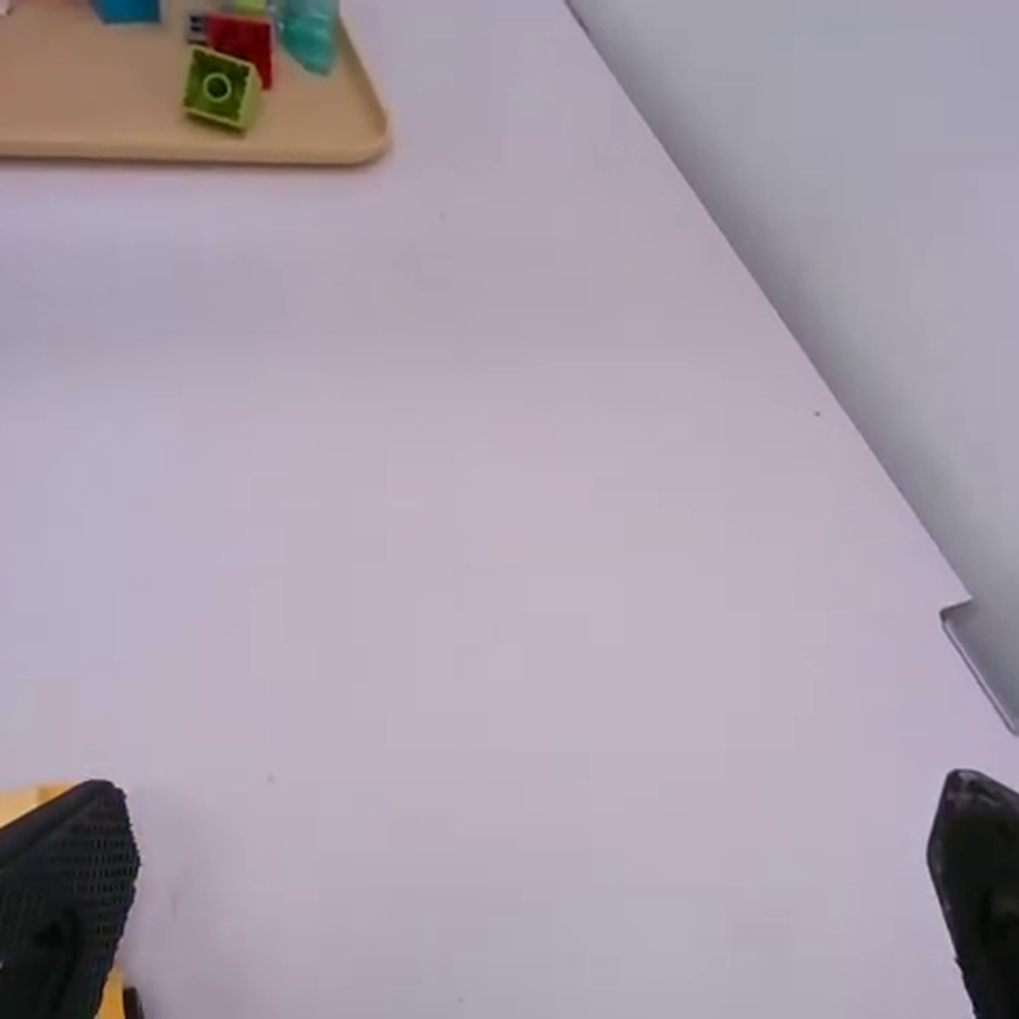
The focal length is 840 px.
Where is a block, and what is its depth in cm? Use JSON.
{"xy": [221, 90], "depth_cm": 43.3}
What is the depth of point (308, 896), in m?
0.257
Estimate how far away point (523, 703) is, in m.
0.313
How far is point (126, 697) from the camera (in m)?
0.273
